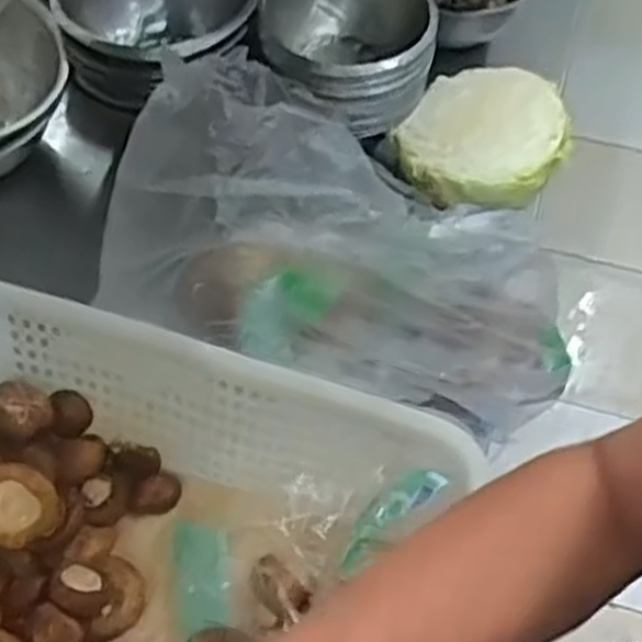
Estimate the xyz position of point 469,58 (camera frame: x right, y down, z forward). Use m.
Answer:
(0.159, -0.278, 0.981)

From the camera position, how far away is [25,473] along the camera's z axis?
0.517m

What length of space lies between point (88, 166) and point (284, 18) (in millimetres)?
238

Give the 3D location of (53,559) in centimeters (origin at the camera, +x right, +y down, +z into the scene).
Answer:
(-17.8, 15.7, 54.1)

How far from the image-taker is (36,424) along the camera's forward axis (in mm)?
561

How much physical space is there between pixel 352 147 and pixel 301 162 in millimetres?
44

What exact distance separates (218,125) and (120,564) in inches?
11.44

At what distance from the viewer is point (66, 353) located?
1.916ft

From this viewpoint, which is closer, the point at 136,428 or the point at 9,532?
the point at 9,532

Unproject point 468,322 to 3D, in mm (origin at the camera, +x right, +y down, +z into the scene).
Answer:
(108, 2, 636)

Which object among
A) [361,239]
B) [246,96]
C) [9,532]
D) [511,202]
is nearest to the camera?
[9,532]

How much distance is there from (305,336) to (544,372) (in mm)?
199

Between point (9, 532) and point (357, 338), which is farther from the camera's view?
point (357, 338)

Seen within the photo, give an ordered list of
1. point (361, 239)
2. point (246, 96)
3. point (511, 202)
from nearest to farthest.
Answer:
point (361, 239) < point (246, 96) < point (511, 202)

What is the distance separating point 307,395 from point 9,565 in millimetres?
217

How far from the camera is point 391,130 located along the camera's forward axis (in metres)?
0.794

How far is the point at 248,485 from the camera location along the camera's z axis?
1.947ft

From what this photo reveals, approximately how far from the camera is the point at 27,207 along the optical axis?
0.860 metres

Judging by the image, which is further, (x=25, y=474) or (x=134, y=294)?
(x=134, y=294)

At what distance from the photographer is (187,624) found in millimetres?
545

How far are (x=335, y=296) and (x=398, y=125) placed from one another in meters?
0.251

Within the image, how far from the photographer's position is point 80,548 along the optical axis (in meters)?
0.539

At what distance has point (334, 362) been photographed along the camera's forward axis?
61.8 centimetres
